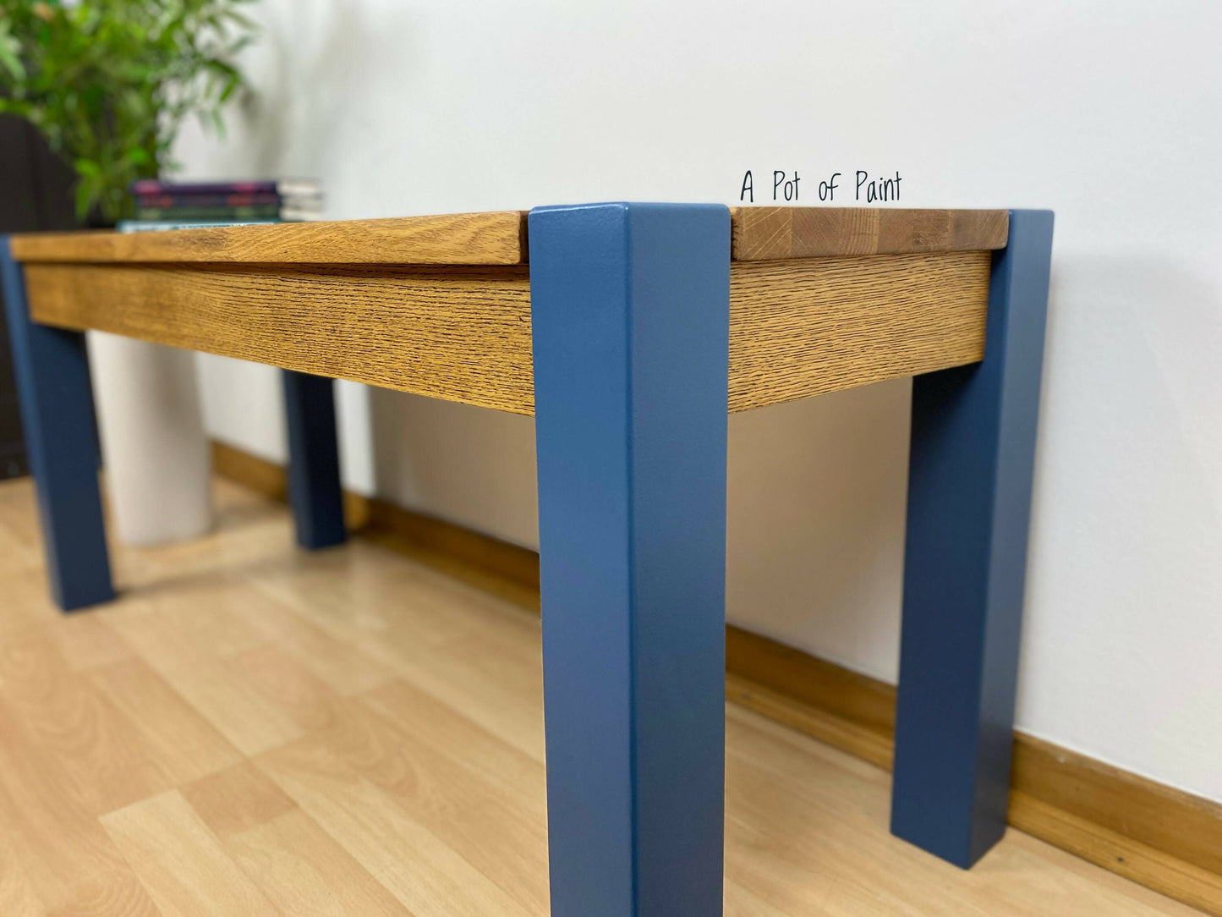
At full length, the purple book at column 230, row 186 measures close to 0.7 feet.
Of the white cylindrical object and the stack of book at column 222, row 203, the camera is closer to the stack of book.
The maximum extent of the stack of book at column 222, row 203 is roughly 0.7 feet.
